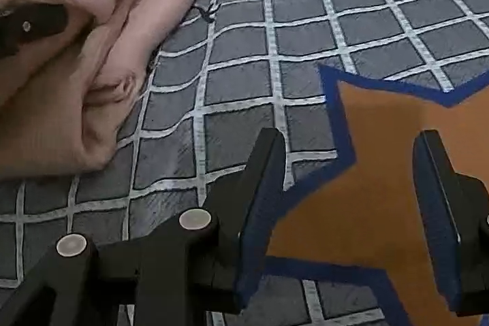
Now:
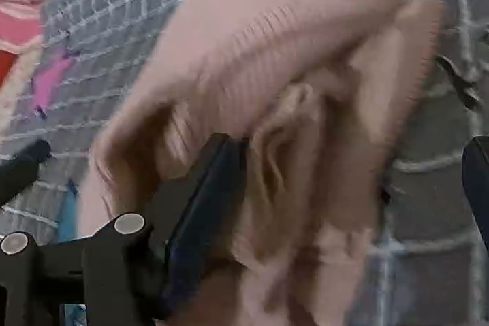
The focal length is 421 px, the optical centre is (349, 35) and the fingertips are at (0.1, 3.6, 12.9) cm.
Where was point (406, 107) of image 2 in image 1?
[170, 24]
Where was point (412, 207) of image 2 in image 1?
[167, 71]
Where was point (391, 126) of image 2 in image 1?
[157, 32]
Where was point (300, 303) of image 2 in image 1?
[88, 125]
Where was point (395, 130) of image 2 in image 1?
[160, 35]
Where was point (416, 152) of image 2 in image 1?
[173, 48]
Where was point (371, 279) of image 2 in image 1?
[136, 110]
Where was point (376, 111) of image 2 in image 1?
[148, 22]
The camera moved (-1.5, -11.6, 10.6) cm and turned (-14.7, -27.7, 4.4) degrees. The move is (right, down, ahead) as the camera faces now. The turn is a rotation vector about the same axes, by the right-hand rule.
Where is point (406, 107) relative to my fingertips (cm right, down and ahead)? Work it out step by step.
Match in image 1: (170, 24)
Lens distortion: significant, but it mostly cancels in the depth
Corrected for the turn = (170, 24) rotated by (14.7, 27.7, -4.4) degrees = (377, -78)
Disparity in y = -78 - 107 = -185 px
Pixels from centre = -78 - 35 = -113 px
Depth = (focal length * move down - pixels from centre * move ahead) / disparity = (421 * (-11.6) - (-113) * 10.6) / (-185) = (-4883.6 - (-1197.8)) / (-185) = -3685.8 / (-185) = 19.9 cm
Right of the camera = (x - centre x) * depth / focal length = (406 - 349) * 19.9 / 421 = 2.7 cm
Down from the camera = (y - centre y) * depth / focal length = (107 - 35) * 19.9 / 421 = 3.4 cm
From the fingertips = (right, down, depth) - fingertips = (2.7, 3.4, 19.9) - (0.1, 3.6, 12.9) = (2.6, -0.2, 7.0) cm
If I closed now, would that point be between the fingertips? no
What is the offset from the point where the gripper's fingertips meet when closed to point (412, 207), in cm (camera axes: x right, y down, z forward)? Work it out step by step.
Match in image 1: (167, 71)
Lens distortion: significant, but it mostly cancels in the depth
Corrected for the turn = (167, 71) rotated by (14.7, 27.7, -4.4) degrees = (380, -33)
Disparity in y = -33 - 207 = -240 px
Pixels from centre = -33 - 35 = -68 px
Depth = (focal length * move down - pixels from centre * move ahead) / disparity = (421 * (-11.6) - (-68) * 10.6) / (-240) = (-4883.6 - (-720.8)) / (-240) = -4162.8 / (-240) = 17.3 cm
Right of the camera: about 2.8 cm
Down from the camera: about 7.6 cm
From the fingertips = (right, down, depth) - fingertips = (2.8, 7.6, 17.3) - (0.1, 3.6, 12.9) = (2.7, 4.0, 4.4) cm
If I closed now, would that point be between the fingertips? no
